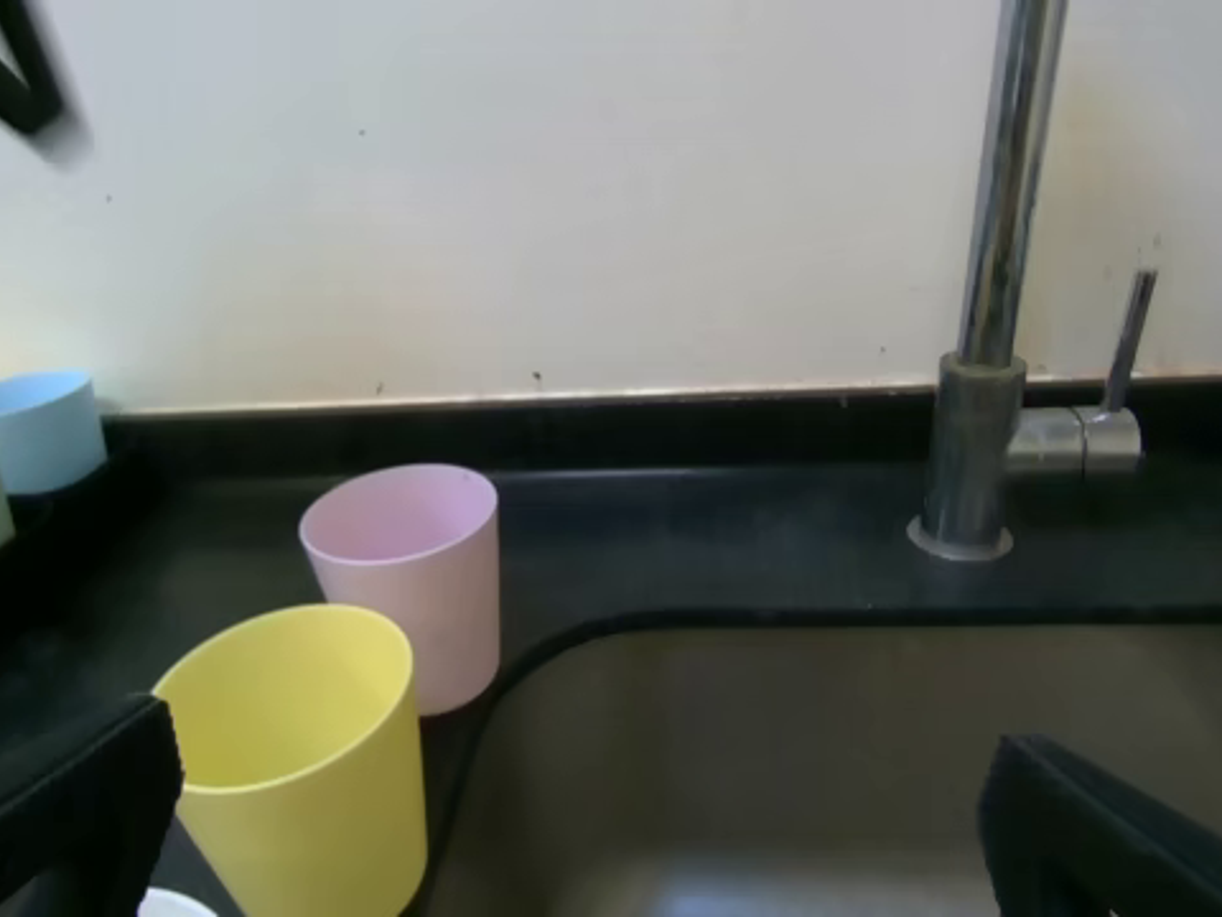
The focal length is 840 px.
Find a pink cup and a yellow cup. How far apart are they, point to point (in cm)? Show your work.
Pink cup: at (398, 531), depth ~ 35.0 cm
Yellow cup: at (286, 696), depth ~ 26.7 cm
Gap in the image plane ~ 5.0 cm
Depth gap = 35.0 - 26.7 = 8.3 cm
Total distance = sqrt(gap in the image plane**2 + depth gap**2) = sqrt(5.0**2 + 8.3**2) = 9.7 cm
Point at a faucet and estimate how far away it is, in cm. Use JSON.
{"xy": [994, 436], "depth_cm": 37.5}
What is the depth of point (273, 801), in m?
0.207
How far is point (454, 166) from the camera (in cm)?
45.2
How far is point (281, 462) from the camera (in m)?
0.529
